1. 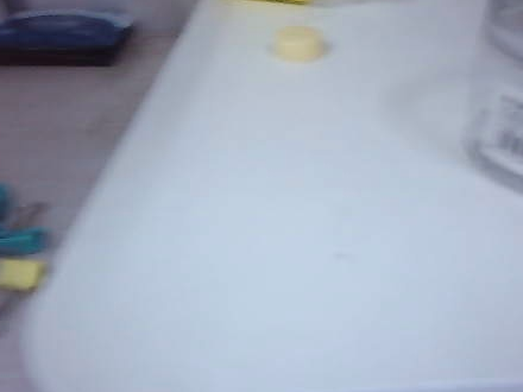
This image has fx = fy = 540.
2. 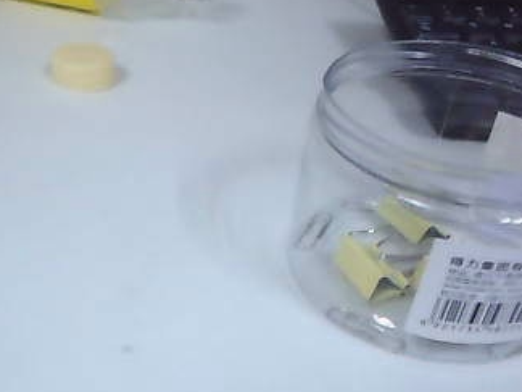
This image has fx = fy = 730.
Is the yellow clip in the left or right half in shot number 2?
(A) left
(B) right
(B)
